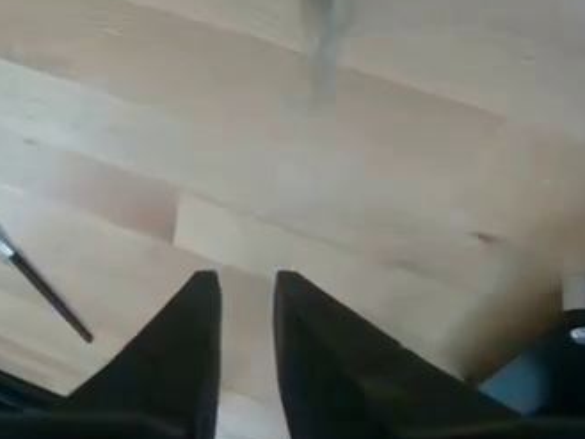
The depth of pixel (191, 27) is 0.205 meters.
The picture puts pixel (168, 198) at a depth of 0.278 meters.
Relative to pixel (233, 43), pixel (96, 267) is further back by 0.139 meters.
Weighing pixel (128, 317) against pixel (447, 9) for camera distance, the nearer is pixel (447, 9).
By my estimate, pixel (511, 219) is 0.240 meters from the camera.
